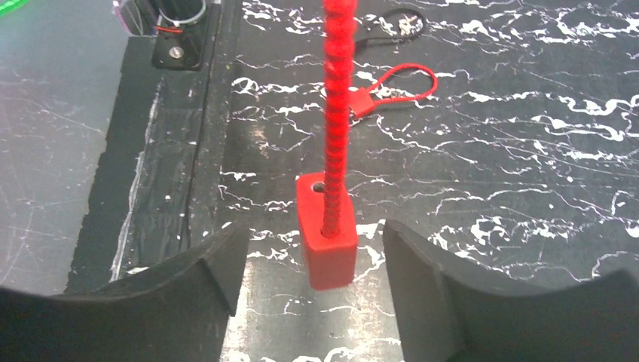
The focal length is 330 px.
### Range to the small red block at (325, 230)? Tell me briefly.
Roughly 10.1 centimetres.

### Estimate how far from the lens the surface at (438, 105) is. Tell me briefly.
I'd estimate 44.5 centimetres.

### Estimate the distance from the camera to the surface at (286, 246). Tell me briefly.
I'd say 37.9 centimetres.

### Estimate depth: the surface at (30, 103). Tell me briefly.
Approximately 43.7 centimetres.

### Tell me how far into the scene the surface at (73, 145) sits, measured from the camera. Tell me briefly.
Looks like 41.7 centimetres.

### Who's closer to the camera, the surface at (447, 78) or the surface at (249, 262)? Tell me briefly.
The closer one is the surface at (249, 262).

